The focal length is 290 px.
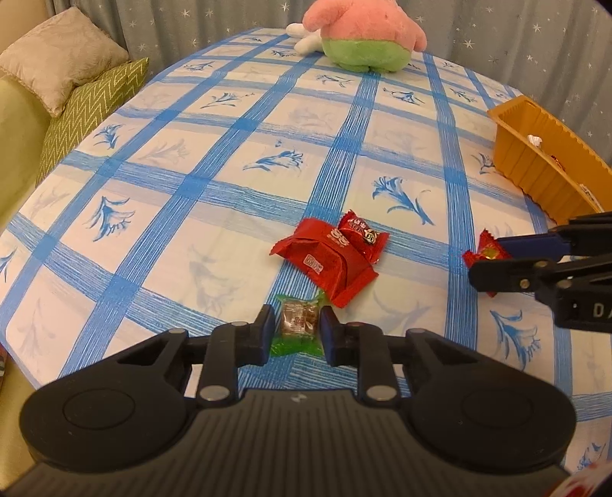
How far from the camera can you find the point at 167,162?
25.7cm

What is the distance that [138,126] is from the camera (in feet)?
0.984

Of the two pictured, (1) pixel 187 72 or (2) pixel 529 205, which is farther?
(1) pixel 187 72

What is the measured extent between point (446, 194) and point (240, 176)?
0.192 metres

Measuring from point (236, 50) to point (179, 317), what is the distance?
53.7 centimetres

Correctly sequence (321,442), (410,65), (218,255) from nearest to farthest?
(321,442) < (218,255) < (410,65)

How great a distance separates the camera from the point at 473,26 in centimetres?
50.2

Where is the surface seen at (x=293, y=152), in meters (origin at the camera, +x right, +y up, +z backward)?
(-0.005, 0.087, -0.269)

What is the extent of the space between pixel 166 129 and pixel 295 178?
17.9 centimetres

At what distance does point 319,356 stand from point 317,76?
15.46 inches

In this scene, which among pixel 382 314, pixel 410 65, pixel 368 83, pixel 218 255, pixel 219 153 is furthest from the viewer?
pixel 410 65

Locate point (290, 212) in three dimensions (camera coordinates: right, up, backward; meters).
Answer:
(-0.006, 0.023, -0.223)

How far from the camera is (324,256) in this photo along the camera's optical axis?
175mm

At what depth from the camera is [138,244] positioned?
19.9 cm

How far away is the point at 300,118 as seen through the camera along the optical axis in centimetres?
30.8

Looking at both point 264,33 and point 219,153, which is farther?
point 264,33

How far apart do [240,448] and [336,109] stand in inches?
13.88

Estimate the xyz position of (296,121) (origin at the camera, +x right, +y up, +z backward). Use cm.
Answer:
(-0.3, 13.6, -30.4)

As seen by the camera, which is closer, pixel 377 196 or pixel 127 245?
pixel 127 245

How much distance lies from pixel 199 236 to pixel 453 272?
0.636 ft

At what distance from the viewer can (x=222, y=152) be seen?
267 mm

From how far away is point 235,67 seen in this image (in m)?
0.407

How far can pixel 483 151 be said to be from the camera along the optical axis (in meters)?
0.300
